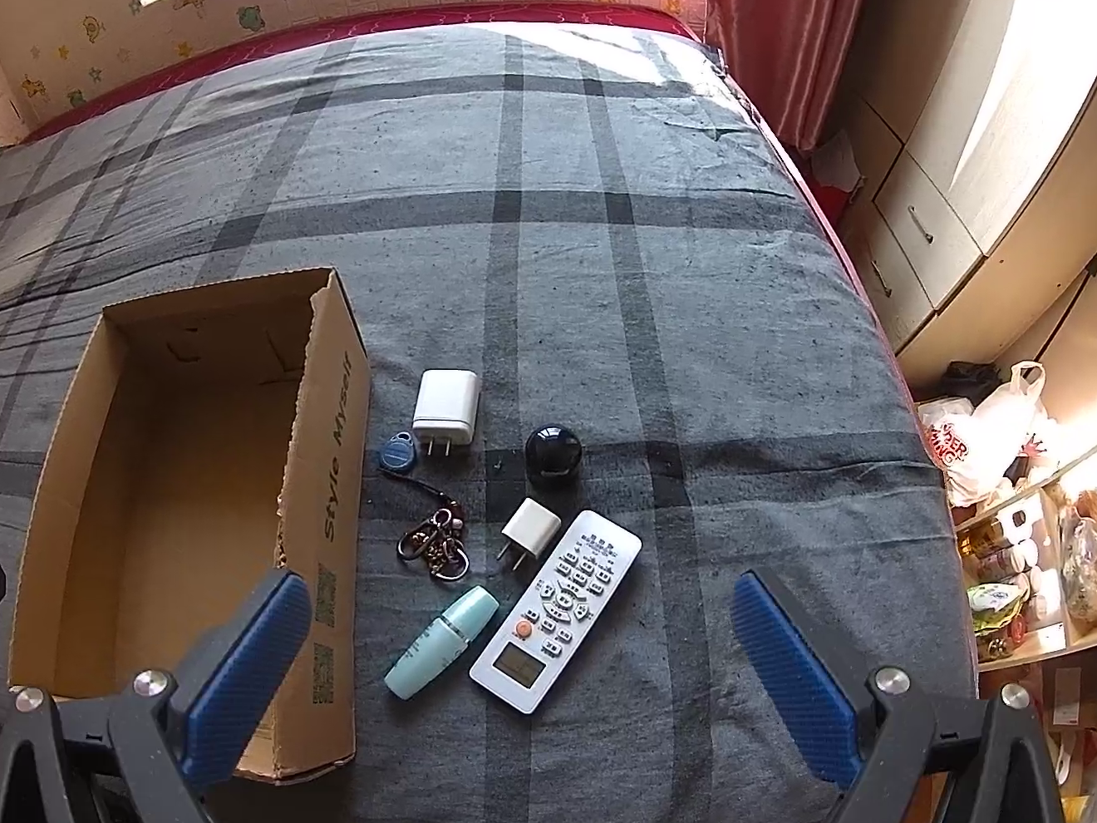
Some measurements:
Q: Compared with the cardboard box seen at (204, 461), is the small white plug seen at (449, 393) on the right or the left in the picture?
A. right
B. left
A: A
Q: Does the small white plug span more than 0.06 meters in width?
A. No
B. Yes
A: A
